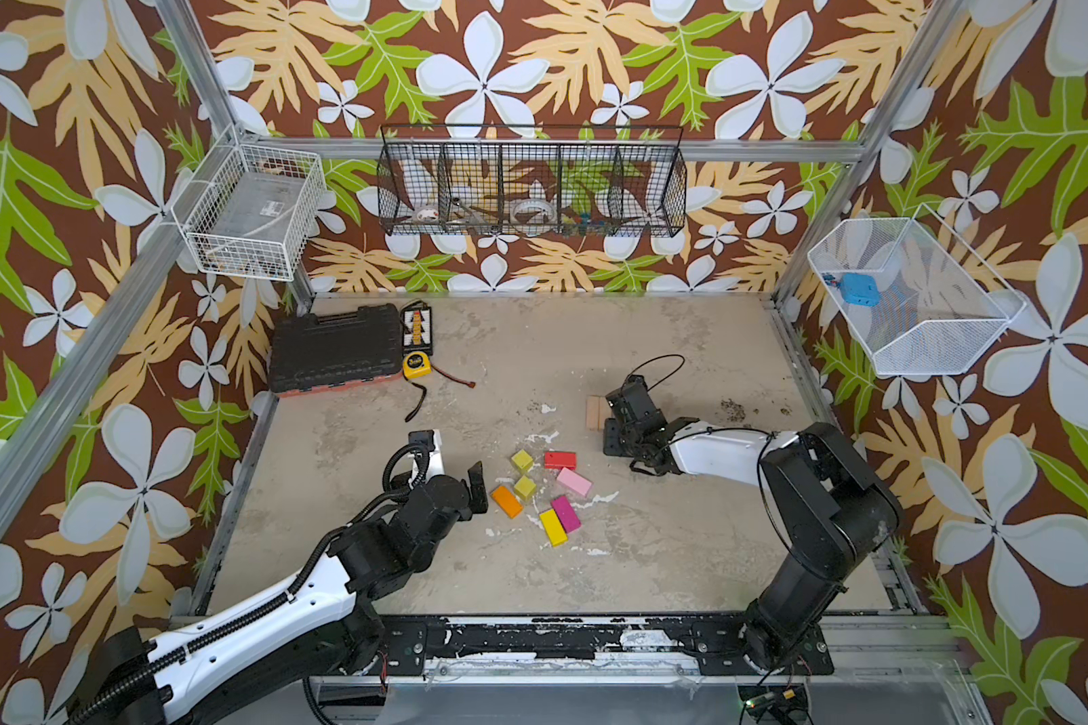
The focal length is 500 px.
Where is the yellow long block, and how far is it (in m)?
(554, 528), 0.866 m
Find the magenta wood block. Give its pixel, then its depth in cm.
(570, 520), 87.9 cm
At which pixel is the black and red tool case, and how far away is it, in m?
(310, 350), 1.071 m
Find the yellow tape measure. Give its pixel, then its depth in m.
(417, 364), 1.067 m
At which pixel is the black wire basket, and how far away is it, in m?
(464, 181), 1.002 m
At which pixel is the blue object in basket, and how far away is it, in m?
(857, 287), 0.876 m
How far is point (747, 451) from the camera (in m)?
0.561
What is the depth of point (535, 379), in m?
1.071
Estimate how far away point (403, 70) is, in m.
0.849
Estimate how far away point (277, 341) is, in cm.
108.7
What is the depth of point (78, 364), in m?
0.589
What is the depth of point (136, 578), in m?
0.711
